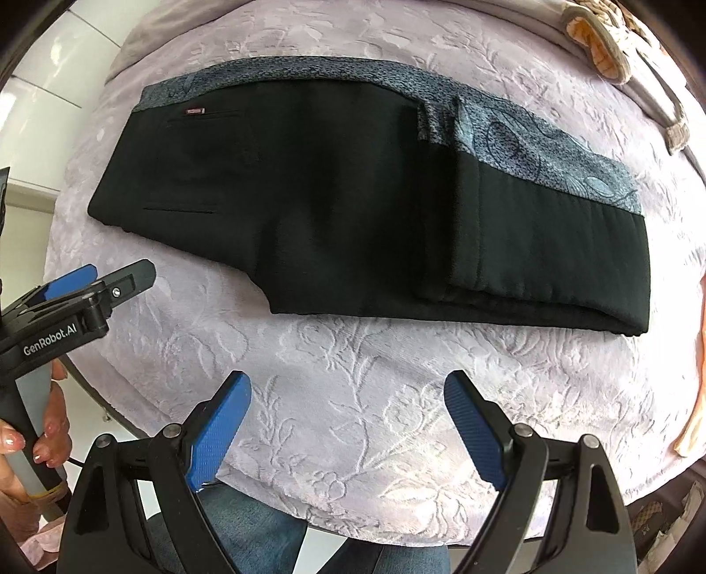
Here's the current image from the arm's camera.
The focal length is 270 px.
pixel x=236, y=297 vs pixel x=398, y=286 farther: pixel x=236, y=297
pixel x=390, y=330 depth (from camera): 186mm
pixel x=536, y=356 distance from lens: 170mm
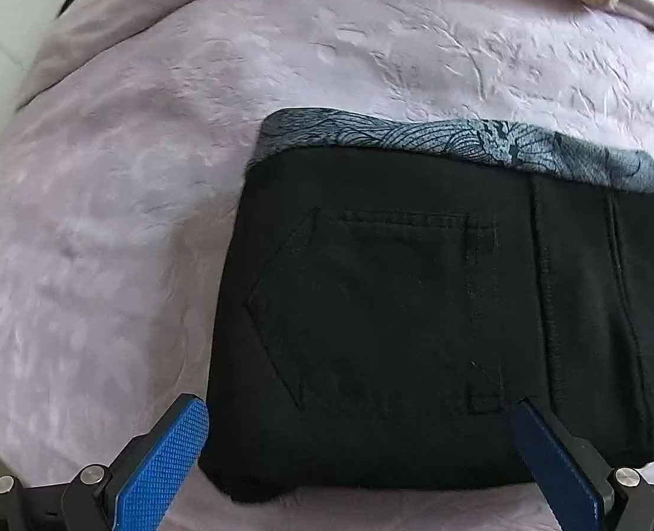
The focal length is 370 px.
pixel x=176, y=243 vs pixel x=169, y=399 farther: pixel x=176, y=243
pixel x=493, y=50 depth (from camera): 264mm
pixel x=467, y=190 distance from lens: 177mm
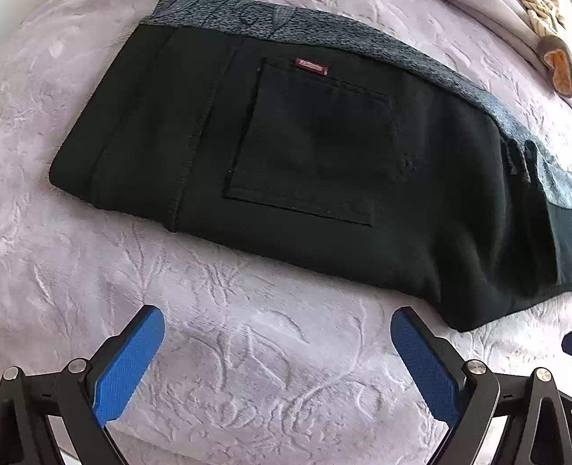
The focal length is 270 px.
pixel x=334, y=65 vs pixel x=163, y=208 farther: pixel x=334, y=65
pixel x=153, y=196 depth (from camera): 170mm
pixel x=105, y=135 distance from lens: 165mm
